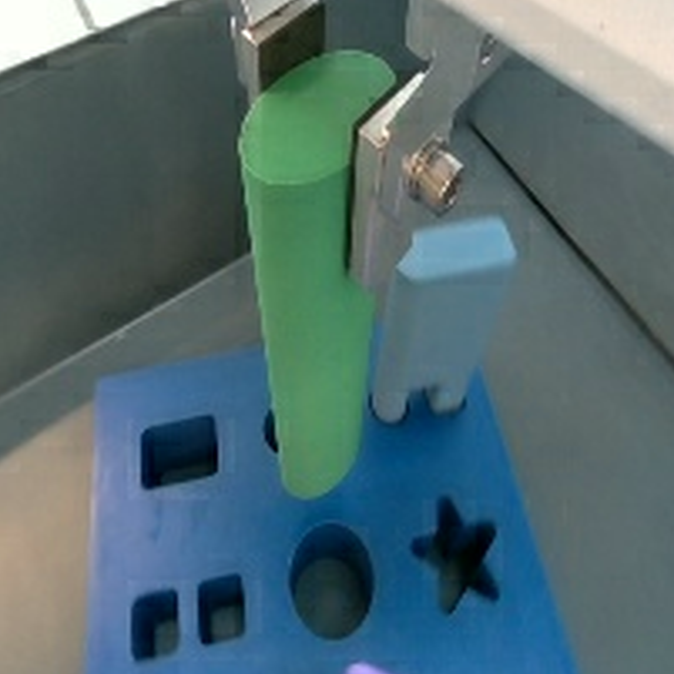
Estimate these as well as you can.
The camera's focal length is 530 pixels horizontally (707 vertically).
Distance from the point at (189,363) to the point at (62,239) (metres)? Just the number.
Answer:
0.109
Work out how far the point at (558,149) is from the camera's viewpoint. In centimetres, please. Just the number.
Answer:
43.5
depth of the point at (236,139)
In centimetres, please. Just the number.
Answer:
36.8
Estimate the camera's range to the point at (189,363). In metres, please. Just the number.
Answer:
0.316
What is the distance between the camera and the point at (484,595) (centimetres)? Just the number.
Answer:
28.3
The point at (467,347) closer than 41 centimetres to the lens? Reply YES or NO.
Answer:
YES
